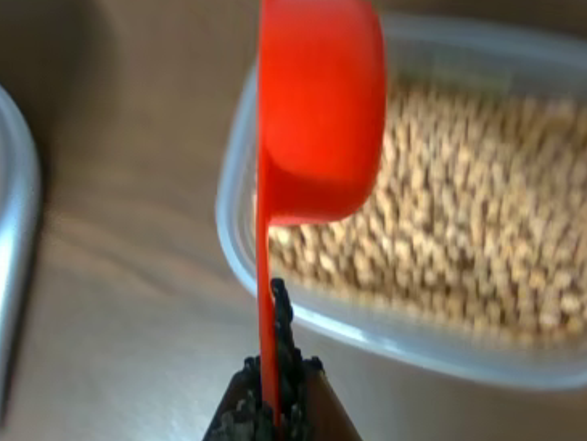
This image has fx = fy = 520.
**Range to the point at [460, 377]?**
25.2 cm

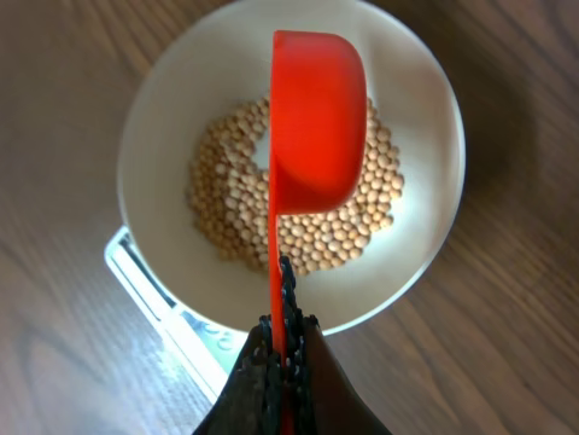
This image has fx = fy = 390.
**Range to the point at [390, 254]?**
21.1 cm

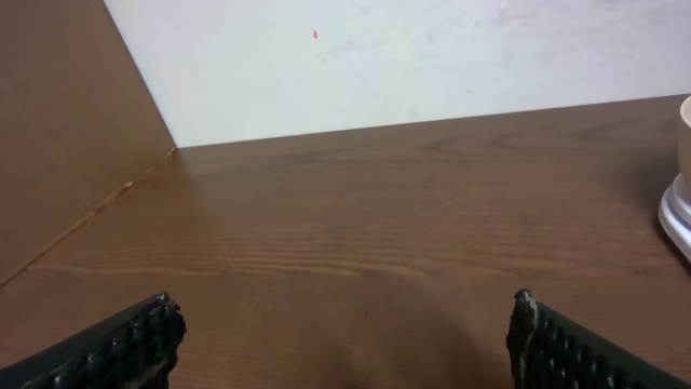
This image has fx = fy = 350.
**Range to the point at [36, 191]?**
47.5 cm

